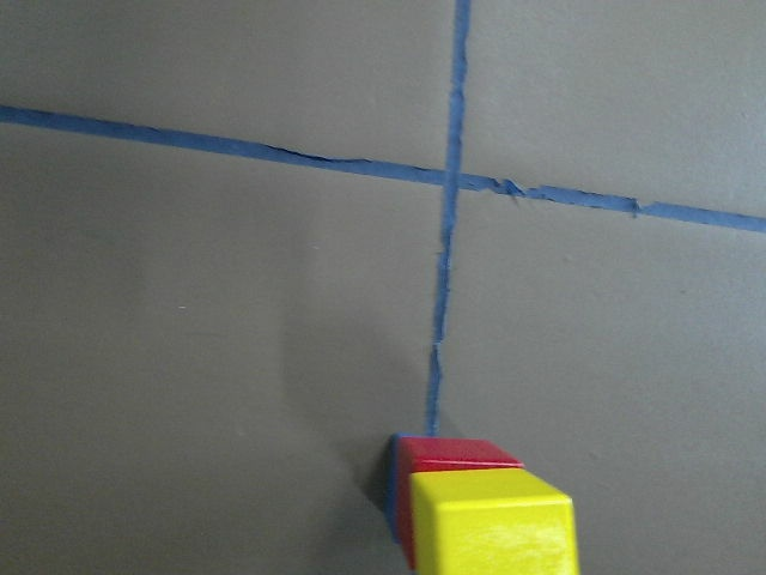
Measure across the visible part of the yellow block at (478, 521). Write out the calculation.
True span ≈ 6.1 cm
Edge pixels: (414, 521), (573, 521)
Apparent span = 573 − 414 = 159 px
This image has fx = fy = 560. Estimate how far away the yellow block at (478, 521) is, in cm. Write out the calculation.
Depth = focal length × true span ÷ apparent span = 560 × 6.1 ÷ 159 = 21.5 cm
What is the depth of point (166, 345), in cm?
32.7
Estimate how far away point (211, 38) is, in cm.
34.2
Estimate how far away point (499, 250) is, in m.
0.356
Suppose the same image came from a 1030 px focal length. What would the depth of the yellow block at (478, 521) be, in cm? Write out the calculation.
Depth = focal length × true span ÷ apparent span = 1030 × 6.1 ÷ 159 = 39.5 cm
